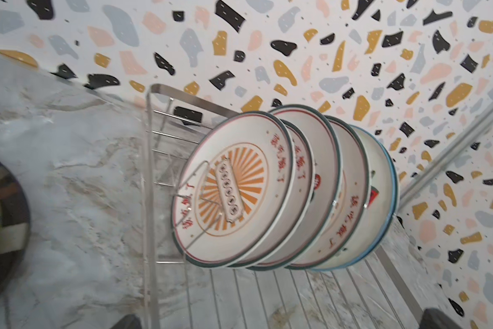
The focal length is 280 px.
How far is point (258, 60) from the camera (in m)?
0.530
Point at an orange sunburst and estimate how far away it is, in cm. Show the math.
Pixel: (231, 188)
Edges: (213, 235), (251, 144)
Size in pixels = sqrt((251 - 213)**2 + (235 - 144)**2) = 99 px
Real size ~ 10.9 cm
Depth = focal length * real size / size in pixels = 280 * 10.9 / 99 = 30.8 cm
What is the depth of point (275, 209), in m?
0.283
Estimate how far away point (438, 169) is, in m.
0.814
